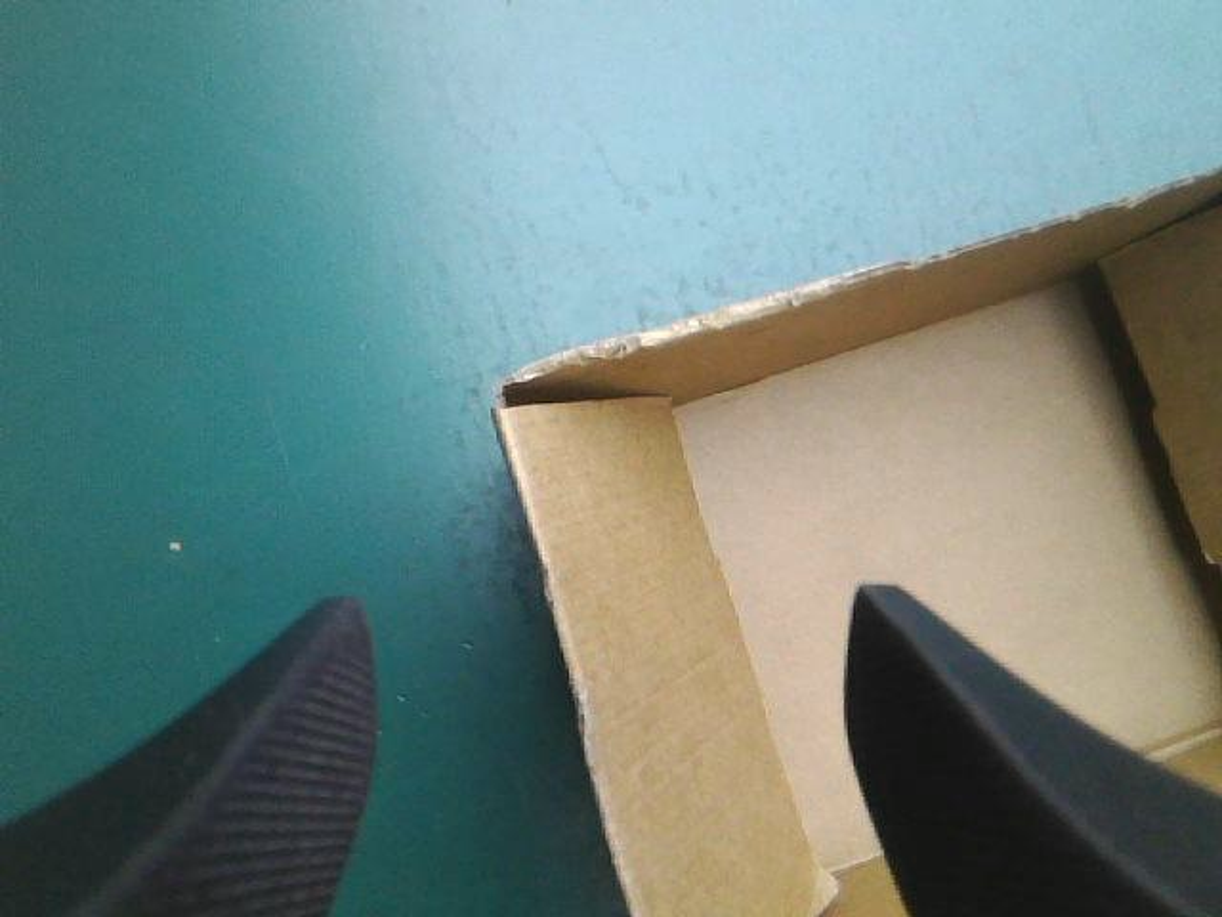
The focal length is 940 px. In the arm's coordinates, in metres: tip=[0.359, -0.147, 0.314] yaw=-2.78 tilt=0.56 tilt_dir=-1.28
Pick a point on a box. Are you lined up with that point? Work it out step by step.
Box: at (978, 428)
Spot straight below the gripper: (584, 622)
Offset right in the picture ≈ 0.148 m
Offset up in the picture ≈ 0.067 m
Picture right, in the arm's axes = (cos(yaw), sin(yaw)) = (cos(-2.78), sin(-2.78)) = (-0.935, -0.354)
Picture up, in the arm's axes = (-sin(yaw), cos(yaw)) = (0.354, -0.935)
Move = offset right × picture right + offset up × picture up = 0.148 × (-0.935, -0.354) + 0.067 × (0.354, -0.935) = (-0.115, -0.115) m
Goal = tip + move = (0.359, -0.147) + (-0.115, -0.115) = (0.244, -0.262) m
Length of the move = √((-0.115)² + (-0.115)²) = 0.163 m
Lined up (within 0.02 m)? 0.163 ≥ 0.02, so no
